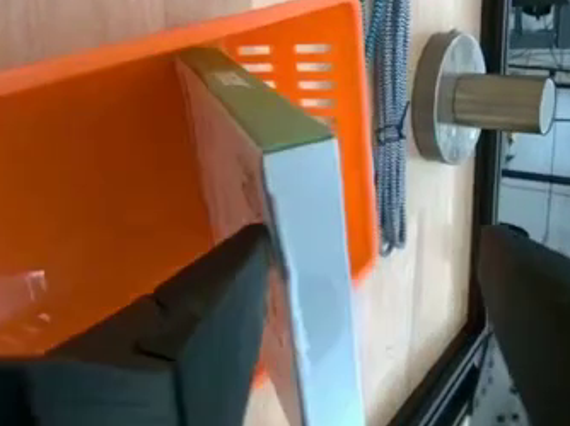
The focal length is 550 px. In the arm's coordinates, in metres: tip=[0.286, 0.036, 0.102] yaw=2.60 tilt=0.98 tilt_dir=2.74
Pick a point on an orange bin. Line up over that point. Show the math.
Orange bin: pixel (63, 167)
Spot straight below the gripper: (50, 162)
Gap right in the image ≈ 0.005 m
Gap up in the image ≈ -0.003 m
Image right, in the arm's axes = (cos(yaw), sin(yaw)) = (cos(2.60), sin(2.60)) = (-0.857, 0.516)
Image up, in the arm's axes = (-sin(yaw), cos(yaw)) = (-0.516, -0.857)
Move = gap right × image right + gap up × image up = 0.005 × (-0.857, 0.516) + (-0.003) × (-0.516, -0.857) = (-0.003, 0.005) m
Goal = tip + move = (0.286, 0.036) + (-0.003, 0.005) = (0.283, 0.041) m
Distance to move = √((-0.003)² + 0.005²) = 0.006 m
Already lined up (within 0.02 m)? 0.006 < 0.02, so yes
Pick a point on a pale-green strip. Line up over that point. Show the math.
Pale-green strip: pixel (290, 218)
Spot straight below the gripper: (50, 162)
Gap right in the image ≈ -0.013 m (measured in the arm's xy plane; from this camera angle, the point appears right of the landing spot)
Gap up in the image ≈ 0.008 m (measured in the arm's xy plane; from this camera angle, the point appears below the landing spot)
Image right, in the arm's axes = (cos(yaw), sin(yaw)) = (cos(2.60), sin(2.60)) = (-0.857, 0.516)
Image up, in the arm's axes = (-sin(yaw), cos(yaw)) = (-0.516, -0.857)
Move = gap right × image right + gap up × image up = -0.013 × (-0.857, 0.516) + 0.008 × (-0.516, -0.857) = (0.007, -0.014) m
Goal = tip + move = (0.286, 0.036) + (0.007, -0.014) = (0.293, 0.022) m
Distance to move = √(0.007² + (-0.014)²) = 0.016 m
Already lined up (within 0.02 m)? 0.016 < 0.02, so yes
